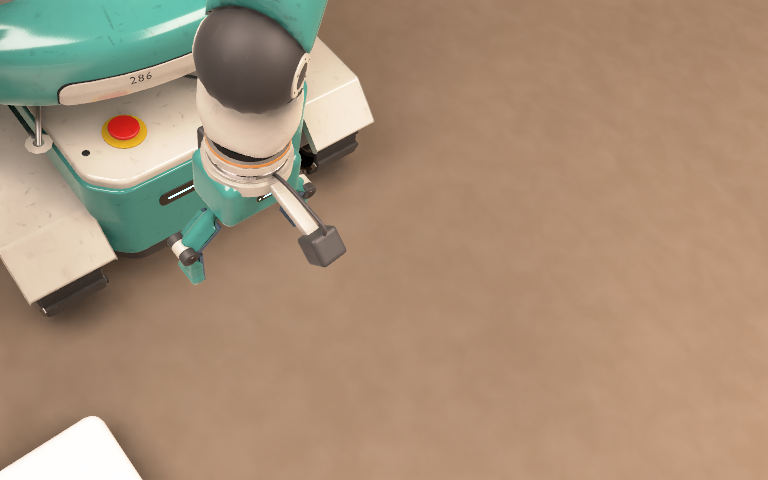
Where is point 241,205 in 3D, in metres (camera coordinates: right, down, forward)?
(-0.108, -0.026, 0.531)

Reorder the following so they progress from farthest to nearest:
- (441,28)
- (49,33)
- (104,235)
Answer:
(441,28) > (104,235) > (49,33)

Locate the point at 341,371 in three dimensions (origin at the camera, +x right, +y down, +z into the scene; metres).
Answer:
(-0.055, 0.170, 0.906)

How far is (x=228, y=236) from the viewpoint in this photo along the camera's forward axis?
0.979m

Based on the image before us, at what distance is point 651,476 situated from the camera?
911 millimetres

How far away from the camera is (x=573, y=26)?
4.498 feet

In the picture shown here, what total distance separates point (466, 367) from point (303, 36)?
61.4 centimetres

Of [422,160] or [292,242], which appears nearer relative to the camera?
[292,242]

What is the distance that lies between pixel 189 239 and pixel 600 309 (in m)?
0.675

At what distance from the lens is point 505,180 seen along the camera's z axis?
44.47 inches

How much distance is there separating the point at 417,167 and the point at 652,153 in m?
0.435

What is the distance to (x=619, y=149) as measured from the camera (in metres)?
1.216

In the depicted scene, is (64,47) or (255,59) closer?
(255,59)

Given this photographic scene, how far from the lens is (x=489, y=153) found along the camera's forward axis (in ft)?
3.785

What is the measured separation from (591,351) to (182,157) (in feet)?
2.016

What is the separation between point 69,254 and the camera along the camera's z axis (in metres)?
0.781

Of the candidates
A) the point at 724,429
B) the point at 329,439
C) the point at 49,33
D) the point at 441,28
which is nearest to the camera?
the point at 49,33

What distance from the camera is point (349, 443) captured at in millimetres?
859

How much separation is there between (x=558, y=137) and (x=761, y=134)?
41.9 centimetres

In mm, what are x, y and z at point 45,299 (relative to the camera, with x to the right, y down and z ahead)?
(-389, 68, 804)

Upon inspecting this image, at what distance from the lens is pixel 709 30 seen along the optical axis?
1.449 metres

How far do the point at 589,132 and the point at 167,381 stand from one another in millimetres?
810

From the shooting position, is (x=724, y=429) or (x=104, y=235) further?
(x=724, y=429)
